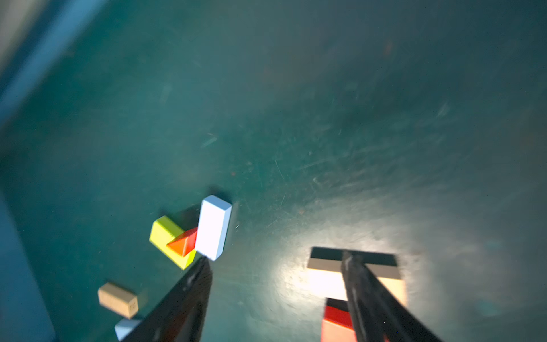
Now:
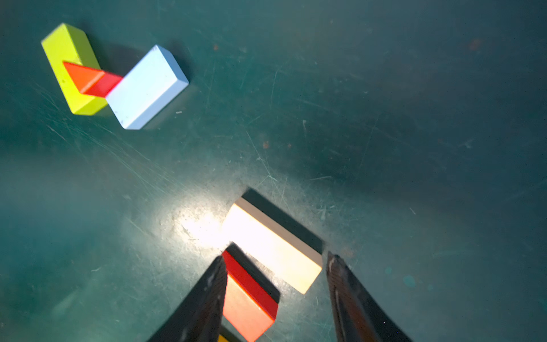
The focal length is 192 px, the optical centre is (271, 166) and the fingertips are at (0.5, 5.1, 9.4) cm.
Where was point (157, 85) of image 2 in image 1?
[217, 219]
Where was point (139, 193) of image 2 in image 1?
[246, 295]
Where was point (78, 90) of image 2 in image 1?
[181, 255]
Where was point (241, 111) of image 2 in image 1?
[271, 200]
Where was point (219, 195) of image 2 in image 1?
[295, 265]
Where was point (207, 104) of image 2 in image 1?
[249, 210]
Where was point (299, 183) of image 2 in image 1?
[341, 222]
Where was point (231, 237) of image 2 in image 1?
[323, 294]
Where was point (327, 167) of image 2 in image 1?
[352, 198]
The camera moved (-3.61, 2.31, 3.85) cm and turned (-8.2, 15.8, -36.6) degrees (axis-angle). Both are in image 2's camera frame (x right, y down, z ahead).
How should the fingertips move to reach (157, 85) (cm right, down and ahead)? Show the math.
In image 1: (217, 219)
Lens distortion: small, but non-square pixels can throw off triangulation
Depth ~ 14.0 cm
Right of the camera ~ -8.3 cm
Down from the camera ~ -5.6 cm
From the fingertips = (right, down, depth) - fingertips = (-8.3, -5.6, 14.0) - (0.5, 5.1, 9.4) = (-8.8, -10.7, 4.6) cm
Would closing now pinch that exact spot? no
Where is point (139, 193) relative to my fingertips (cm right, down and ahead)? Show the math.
In image 1: (246, 295)
Lens distortion: small, but non-square pixels can throw off triangulation
Depth ~ 17.1 cm
Right of the camera ~ -11.8 cm
Down from the camera ~ 2.2 cm
From the fingertips = (right, down, depth) - fingertips = (-11.8, 2.2, 17.1) - (0.5, 5.1, 9.4) = (-12.3, -2.9, 7.7) cm
Would closing now pinch that exact spot? no
